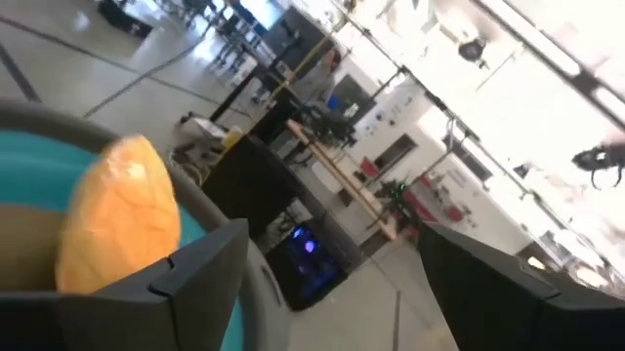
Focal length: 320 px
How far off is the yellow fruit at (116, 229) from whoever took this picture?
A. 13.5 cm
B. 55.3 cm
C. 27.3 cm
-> A
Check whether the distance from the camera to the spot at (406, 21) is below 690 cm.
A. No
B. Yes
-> B
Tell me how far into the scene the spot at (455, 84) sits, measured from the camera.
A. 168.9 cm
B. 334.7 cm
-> B
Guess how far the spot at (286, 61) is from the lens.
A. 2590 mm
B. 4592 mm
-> A
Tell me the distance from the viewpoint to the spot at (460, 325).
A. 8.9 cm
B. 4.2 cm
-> A
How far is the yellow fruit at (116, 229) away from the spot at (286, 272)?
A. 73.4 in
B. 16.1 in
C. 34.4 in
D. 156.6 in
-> A
